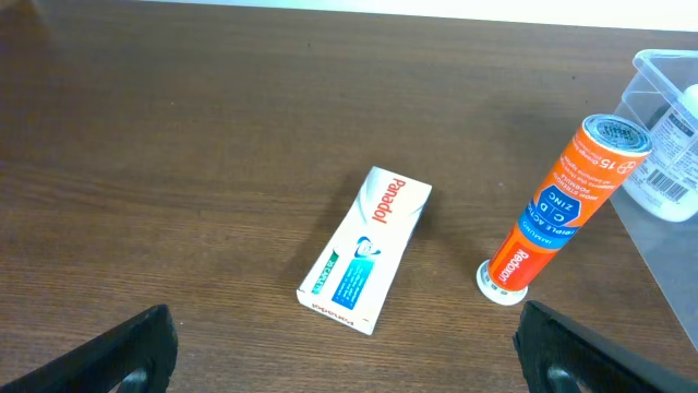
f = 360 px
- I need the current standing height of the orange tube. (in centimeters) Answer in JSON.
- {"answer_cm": 13.7}
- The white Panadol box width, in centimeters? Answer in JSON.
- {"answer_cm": 4.6}
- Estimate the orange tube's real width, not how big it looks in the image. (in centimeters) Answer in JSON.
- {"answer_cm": 2.6}
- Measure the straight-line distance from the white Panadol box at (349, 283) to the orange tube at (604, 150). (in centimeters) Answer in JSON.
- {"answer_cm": 14.7}
